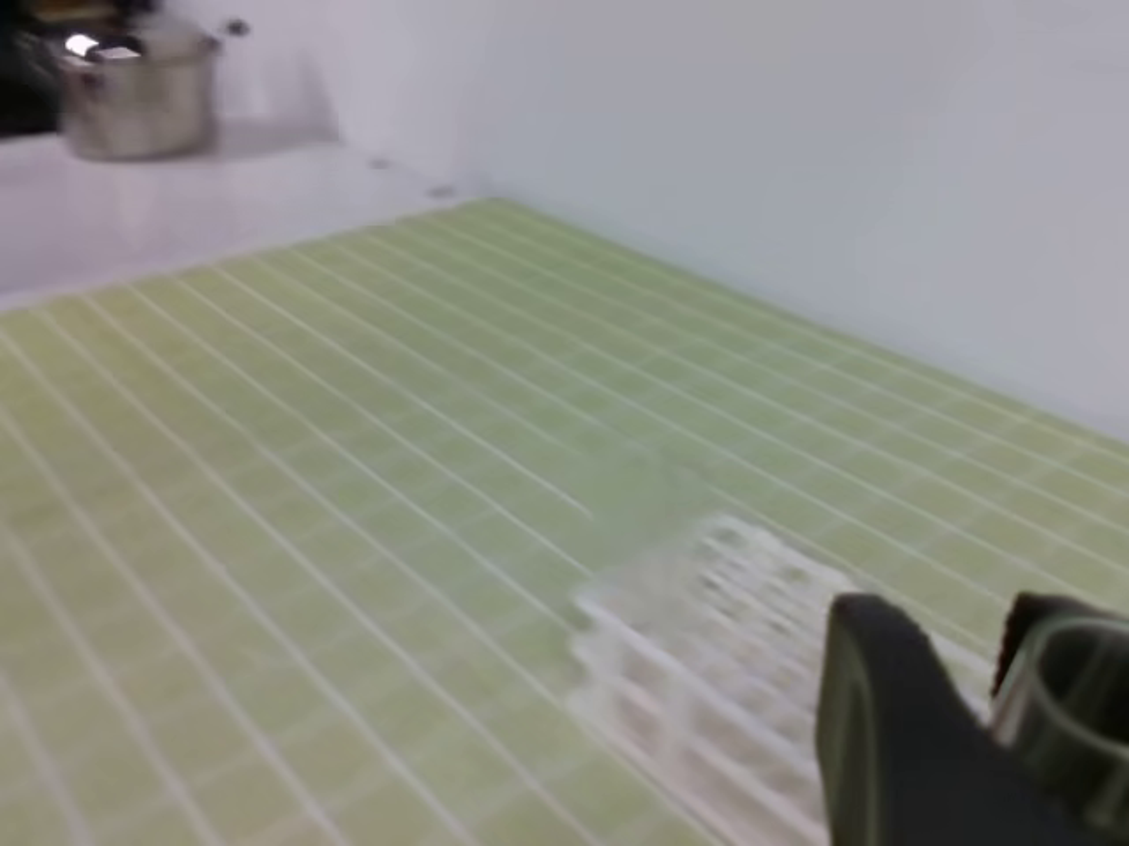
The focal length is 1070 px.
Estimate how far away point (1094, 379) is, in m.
0.741
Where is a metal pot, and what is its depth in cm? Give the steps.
Location: (138, 101)
Opposite edges: (62, 94), (213, 82)
Size in pixels = sqrt((213 - 62)^2 + (94 - 82)^2) = 151 px
Real size: about 18.3 cm
Distance = focal length * real size / size in pixels = 1070 * 18.3 / 151 = 129.7 cm
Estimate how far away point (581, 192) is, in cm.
109.7
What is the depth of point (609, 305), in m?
0.932
